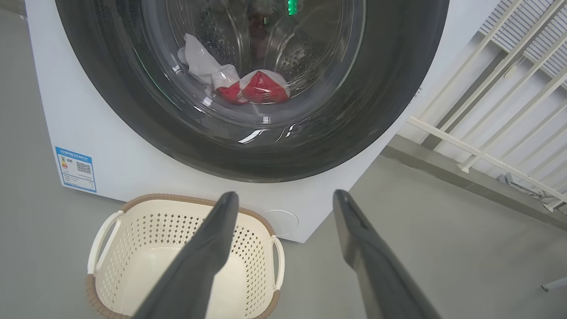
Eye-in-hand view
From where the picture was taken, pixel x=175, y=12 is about 37.4cm away.
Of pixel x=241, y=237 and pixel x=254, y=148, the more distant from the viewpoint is pixel x=241, y=237.
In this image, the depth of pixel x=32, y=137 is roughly 59.5cm.
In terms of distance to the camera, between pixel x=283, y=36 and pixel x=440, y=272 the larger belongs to pixel x=440, y=272.
